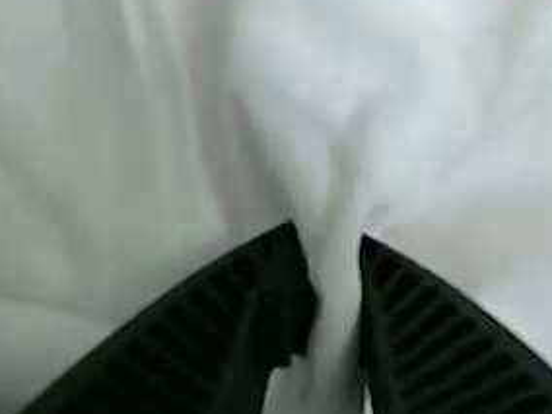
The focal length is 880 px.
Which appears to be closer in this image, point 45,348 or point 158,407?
point 158,407

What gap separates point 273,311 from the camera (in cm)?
13.6

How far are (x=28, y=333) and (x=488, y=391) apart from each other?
8.4 centimetres

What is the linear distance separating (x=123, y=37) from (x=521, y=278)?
0.076 meters

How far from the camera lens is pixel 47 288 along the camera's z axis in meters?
0.157

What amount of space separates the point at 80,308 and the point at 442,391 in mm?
71

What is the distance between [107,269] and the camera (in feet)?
0.508

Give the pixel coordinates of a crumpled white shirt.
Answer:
(321, 53)

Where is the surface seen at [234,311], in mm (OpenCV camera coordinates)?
(-6, 15, 128)

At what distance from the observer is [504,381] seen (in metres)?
0.112

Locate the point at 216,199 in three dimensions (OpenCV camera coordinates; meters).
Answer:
(-0.010, -0.001, 0.150)

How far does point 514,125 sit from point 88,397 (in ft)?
0.246

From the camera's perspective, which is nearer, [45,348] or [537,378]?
[537,378]

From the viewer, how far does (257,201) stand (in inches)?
5.87

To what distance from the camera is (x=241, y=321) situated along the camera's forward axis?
12.5 cm

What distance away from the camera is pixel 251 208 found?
0.492 ft

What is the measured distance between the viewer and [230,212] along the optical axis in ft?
0.493
